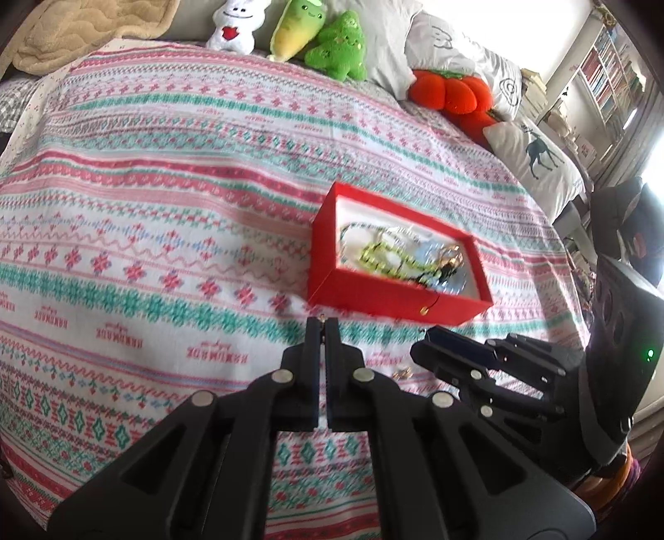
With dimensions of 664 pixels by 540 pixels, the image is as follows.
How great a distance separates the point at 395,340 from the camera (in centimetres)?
21.4

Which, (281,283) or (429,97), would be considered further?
(429,97)

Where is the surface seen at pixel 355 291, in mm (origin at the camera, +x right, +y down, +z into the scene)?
(25, 22, 188)

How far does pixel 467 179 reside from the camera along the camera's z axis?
1.467ft

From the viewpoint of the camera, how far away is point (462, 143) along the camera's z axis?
0.469 metres

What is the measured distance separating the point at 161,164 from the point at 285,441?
10.39 inches

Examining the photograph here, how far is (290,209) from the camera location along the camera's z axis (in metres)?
0.252

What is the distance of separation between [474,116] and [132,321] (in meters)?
0.998

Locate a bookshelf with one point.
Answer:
[610,70]

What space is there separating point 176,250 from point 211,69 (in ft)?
1.098

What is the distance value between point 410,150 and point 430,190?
0.085 metres

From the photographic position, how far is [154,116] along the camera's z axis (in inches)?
8.54

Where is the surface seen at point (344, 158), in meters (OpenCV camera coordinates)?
(0.030, -0.130, 0.303)

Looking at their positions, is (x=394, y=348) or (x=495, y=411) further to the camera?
(x=394, y=348)

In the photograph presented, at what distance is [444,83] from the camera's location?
0.617m

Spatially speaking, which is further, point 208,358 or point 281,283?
point 281,283

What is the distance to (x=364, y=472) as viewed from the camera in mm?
138

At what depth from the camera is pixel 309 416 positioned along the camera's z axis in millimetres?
67
